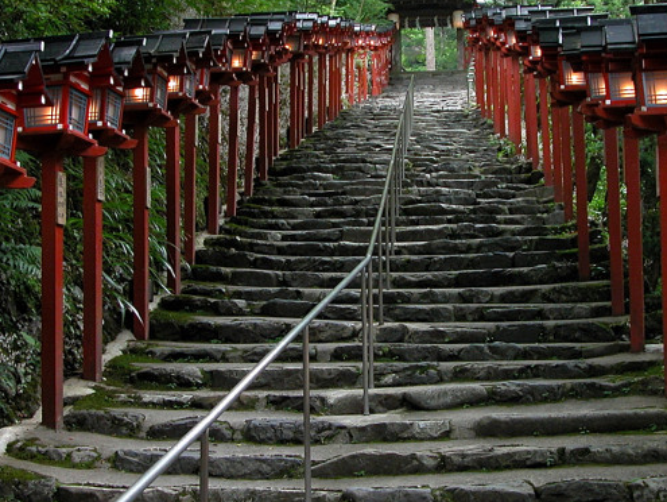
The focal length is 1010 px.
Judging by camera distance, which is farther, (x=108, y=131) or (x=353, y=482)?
(x=108, y=131)

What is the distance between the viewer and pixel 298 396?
7689 millimetres

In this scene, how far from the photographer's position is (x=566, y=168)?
38.5 feet

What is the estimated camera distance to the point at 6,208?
27.5 ft

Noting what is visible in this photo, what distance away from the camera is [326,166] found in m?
15.6

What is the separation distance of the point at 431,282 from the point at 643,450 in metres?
4.18

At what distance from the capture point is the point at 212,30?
1105cm

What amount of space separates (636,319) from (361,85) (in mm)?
19899

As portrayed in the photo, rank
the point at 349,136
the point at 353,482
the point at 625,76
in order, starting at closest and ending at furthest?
the point at 353,482 < the point at 625,76 < the point at 349,136

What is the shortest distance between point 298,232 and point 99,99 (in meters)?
4.61

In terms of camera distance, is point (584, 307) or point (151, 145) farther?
point (151, 145)

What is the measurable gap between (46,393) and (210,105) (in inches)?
212

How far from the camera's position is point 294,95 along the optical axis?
1739cm

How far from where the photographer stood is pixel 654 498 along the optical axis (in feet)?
18.8

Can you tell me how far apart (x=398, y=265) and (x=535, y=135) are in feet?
15.8

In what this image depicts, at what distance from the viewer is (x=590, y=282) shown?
987 centimetres

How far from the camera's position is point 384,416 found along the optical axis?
734 cm

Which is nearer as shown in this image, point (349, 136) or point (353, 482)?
point (353, 482)

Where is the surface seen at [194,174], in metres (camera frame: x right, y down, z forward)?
(-1.54, -0.85, 11.28)

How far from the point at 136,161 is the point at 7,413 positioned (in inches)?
112

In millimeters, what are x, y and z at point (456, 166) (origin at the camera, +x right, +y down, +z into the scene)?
(1856, -1273, 15188)

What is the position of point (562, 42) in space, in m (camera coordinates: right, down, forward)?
(2.22, -2.01, 9.68)

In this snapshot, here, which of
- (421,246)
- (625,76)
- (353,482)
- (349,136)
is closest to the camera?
(353,482)
